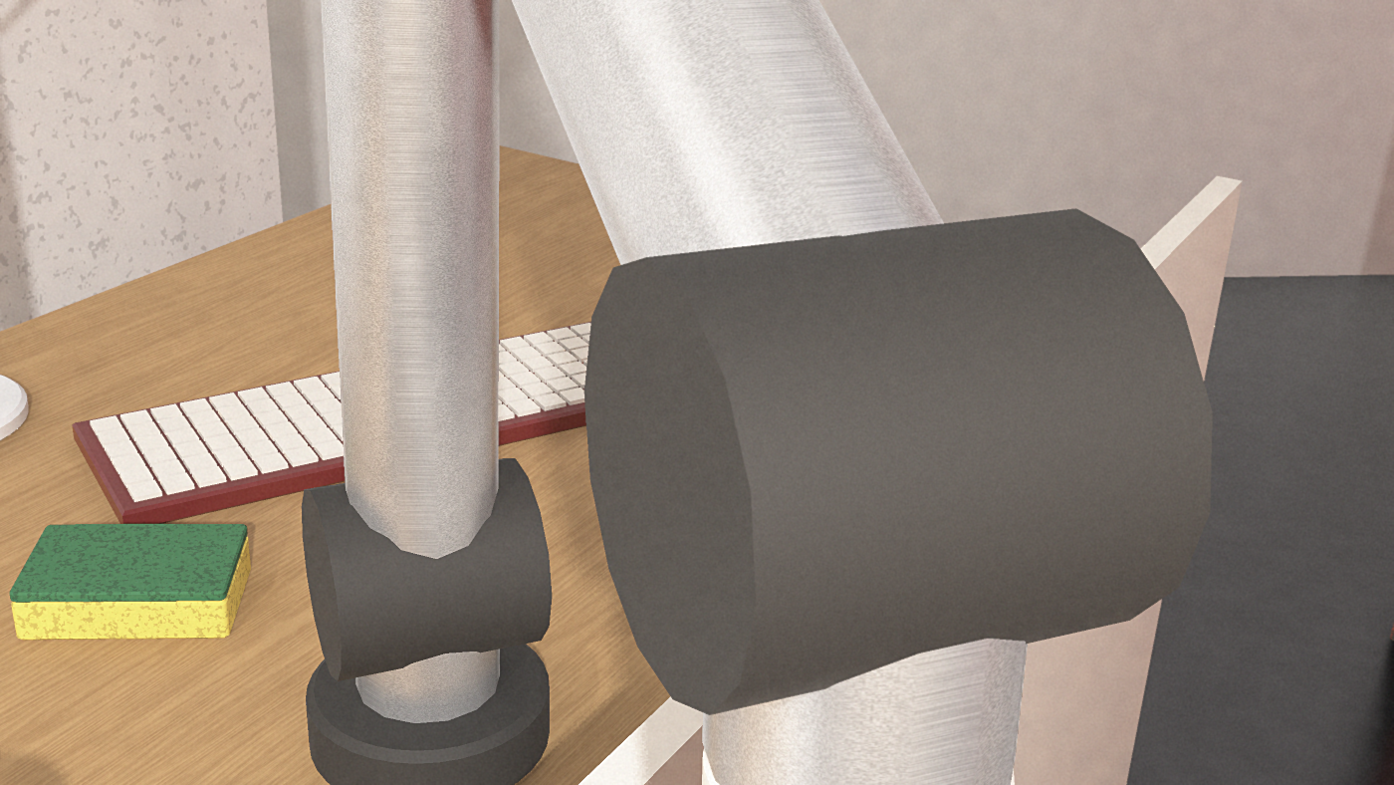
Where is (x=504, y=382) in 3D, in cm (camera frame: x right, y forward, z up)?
(-13.1, 111.4, 0.7)

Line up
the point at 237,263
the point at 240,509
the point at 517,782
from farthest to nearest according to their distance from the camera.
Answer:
1. the point at 237,263
2. the point at 240,509
3. the point at 517,782

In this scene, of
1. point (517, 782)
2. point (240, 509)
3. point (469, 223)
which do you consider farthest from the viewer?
point (240, 509)

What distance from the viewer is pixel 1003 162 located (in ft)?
12.486

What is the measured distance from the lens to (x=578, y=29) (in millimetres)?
365

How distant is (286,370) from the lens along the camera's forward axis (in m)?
1.157

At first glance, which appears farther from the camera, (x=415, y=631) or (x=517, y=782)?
(x=517, y=782)

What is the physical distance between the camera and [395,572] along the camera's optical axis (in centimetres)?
70.1

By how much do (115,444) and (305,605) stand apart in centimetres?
20.7

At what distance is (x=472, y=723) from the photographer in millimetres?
747

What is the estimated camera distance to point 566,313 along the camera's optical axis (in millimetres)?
1268

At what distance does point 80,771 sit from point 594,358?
53.2 centimetres

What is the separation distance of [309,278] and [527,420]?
1.090 feet

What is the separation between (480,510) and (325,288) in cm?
62.8

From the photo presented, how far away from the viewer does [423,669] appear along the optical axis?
734 millimetres

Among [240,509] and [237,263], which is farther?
[237,263]

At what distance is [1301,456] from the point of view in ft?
10.385

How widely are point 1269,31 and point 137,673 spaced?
136.72 inches

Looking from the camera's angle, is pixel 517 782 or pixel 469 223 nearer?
pixel 469 223

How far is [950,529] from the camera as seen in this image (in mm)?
286

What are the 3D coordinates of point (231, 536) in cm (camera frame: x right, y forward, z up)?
(-25.5, 89.5, -7.9)

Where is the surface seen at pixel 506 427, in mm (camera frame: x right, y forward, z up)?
(-124, 1062, -23)

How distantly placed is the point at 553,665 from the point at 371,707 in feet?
0.399
